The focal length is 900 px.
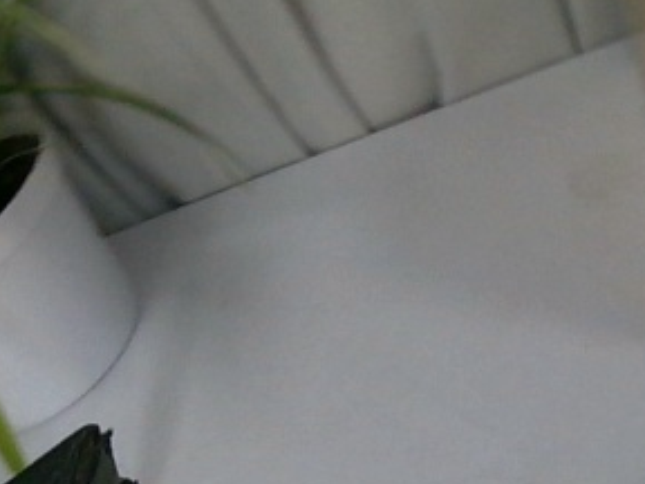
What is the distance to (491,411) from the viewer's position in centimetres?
42.8

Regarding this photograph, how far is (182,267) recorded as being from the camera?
0.645 metres

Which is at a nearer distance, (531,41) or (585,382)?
(585,382)

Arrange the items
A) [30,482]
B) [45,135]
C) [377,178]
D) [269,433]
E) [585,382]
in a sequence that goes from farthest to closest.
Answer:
[377,178]
[45,135]
[269,433]
[585,382]
[30,482]

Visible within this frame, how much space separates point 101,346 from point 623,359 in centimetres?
33.1

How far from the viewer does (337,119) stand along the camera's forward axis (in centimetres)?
64.8

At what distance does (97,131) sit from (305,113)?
14.7 cm

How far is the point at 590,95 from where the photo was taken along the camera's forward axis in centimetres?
58.3

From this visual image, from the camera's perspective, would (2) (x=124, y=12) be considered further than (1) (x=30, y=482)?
Yes

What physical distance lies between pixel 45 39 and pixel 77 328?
0.604 feet

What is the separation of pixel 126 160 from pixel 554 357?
369 millimetres

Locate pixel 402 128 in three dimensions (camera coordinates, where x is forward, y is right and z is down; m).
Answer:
(0.655, 0.059, -0.082)

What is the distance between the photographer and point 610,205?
49.6 centimetres

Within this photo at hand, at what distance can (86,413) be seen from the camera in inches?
22.44

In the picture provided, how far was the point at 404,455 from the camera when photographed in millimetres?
432

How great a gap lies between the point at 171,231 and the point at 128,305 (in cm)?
9.4

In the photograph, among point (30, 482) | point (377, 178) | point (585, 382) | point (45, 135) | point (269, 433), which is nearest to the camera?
point (30, 482)

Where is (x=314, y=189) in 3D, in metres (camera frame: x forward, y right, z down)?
(0.645, -0.005, -0.037)

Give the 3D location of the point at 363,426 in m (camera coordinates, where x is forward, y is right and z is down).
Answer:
(0.459, 0.022, 0.096)

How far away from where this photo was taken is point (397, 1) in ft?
1.882

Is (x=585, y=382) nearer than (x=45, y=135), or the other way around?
(x=585, y=382)

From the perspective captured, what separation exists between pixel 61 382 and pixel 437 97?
0.315 metres

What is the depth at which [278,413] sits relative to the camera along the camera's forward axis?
0.494 m
